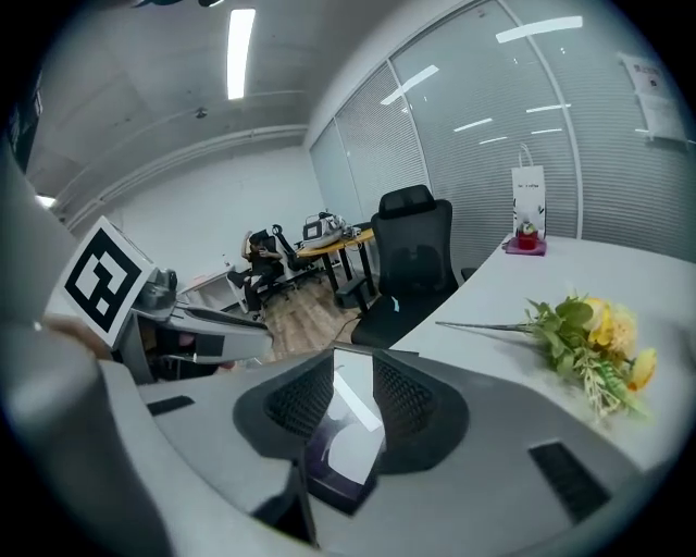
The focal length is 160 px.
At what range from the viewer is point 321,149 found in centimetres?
234.3

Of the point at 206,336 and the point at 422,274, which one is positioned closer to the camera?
the point at 206,336

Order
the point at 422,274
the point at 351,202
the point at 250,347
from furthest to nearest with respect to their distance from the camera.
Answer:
1. the point at 351,202
2. the point at 422,274
3. the point at 250,347

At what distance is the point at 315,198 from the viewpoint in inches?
118.22

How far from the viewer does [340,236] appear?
1476 millimetres

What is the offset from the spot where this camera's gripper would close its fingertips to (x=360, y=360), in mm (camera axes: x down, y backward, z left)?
(80, -128, -22)

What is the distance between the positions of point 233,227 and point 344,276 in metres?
2.133

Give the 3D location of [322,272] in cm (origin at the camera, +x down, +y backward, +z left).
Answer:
(-2.9, -327.1, 56.7)

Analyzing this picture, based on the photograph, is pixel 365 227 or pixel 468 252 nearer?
pixel 468 252

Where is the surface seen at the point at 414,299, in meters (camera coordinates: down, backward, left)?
(0.147, -0.891, -0.365)

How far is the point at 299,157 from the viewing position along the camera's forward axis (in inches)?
106.21

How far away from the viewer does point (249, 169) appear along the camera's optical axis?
2.365m

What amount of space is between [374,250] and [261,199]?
2.196 meters

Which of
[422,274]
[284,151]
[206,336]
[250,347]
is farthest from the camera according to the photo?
[284,151]

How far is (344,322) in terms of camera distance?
5.350 ft

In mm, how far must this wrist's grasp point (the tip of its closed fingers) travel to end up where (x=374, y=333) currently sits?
649

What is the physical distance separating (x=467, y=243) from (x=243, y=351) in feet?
5.016

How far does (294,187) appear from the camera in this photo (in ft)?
9.140

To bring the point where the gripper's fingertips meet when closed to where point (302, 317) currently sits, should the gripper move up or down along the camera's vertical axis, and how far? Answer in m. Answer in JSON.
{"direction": "down", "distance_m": 0.483}

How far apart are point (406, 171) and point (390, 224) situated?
777 mm

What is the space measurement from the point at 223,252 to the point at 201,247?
0.409m

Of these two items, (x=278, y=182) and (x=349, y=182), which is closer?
(x=349, y=182)

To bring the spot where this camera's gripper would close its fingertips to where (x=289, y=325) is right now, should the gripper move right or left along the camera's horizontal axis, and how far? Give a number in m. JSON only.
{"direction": "left", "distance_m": 0.715}

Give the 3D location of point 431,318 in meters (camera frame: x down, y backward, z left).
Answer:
(0.084, -0.288, -0.153)

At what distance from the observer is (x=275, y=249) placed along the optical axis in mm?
2630

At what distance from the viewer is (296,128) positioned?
88.34 inches

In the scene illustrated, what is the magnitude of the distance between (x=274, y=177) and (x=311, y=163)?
0.779 meters
